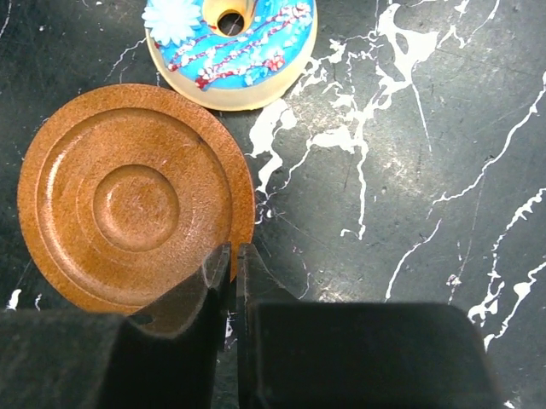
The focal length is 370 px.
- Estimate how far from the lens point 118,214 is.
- 16.9 centimetres
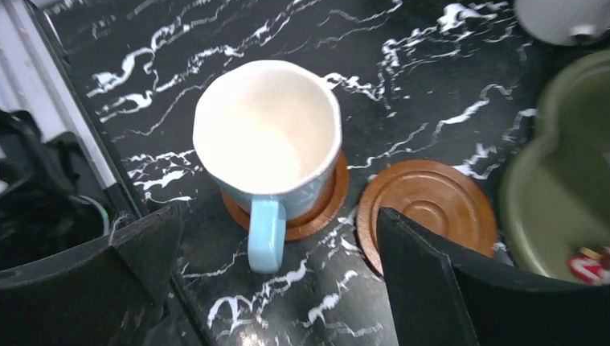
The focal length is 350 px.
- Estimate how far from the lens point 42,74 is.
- 34.7 centimetres
